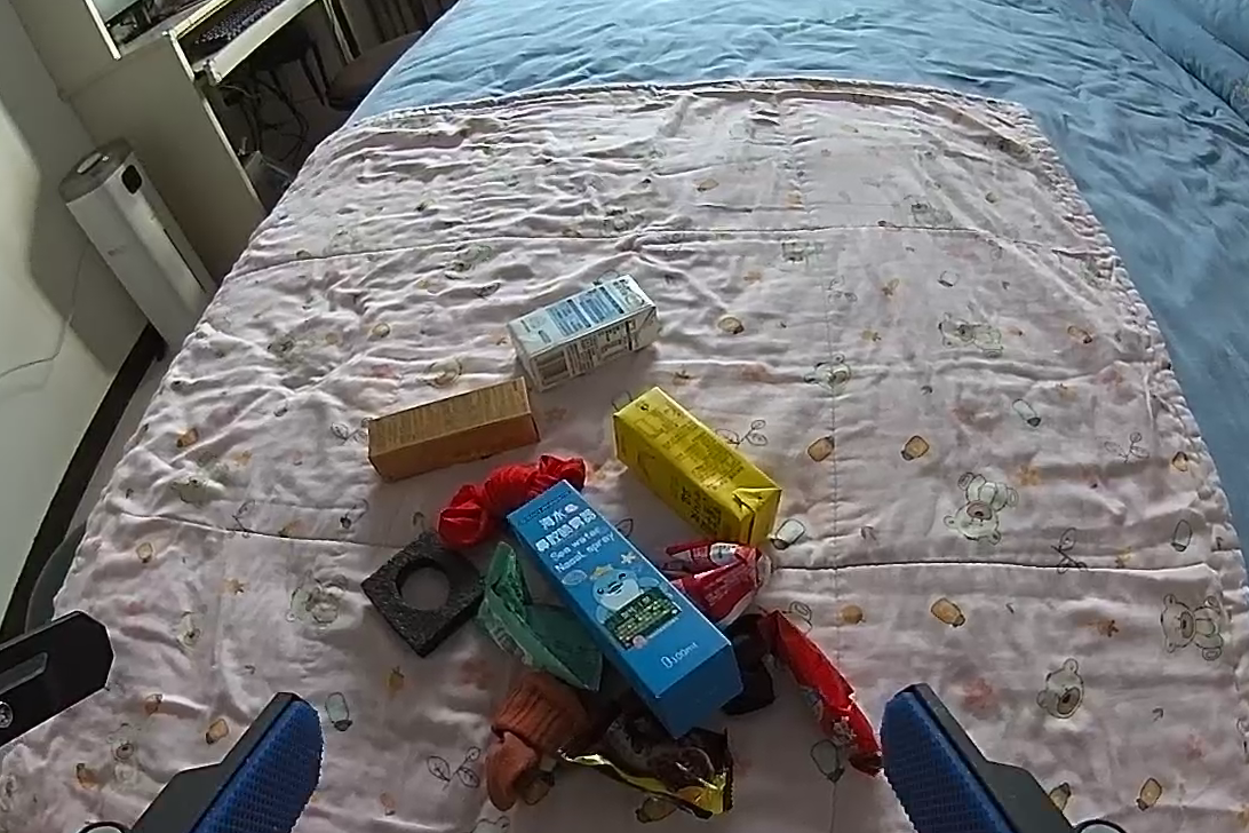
Query: Estimate the width of the yellow carton near (687,461): is it below 9.6 centimeters? Write 1 for yes and 0 for no.
Result: 1
Query: Moving the tan box near (471,426) horizontally to reach the red wrapper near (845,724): right or left?
Result: Right
Query: The tan box near (471,426): which way does the yellow carton near (687,461) have to move to get there, right or left?
Result: Left
Query: If the robot picked up the tan box near (471,426), which way would it have to carry it in the image to reach the red wrapper, down or up?
Result: Down
Query: in the photo, does the yellow carton near (687,461) have to go down or up to get to the red wrapper?
Result: Down
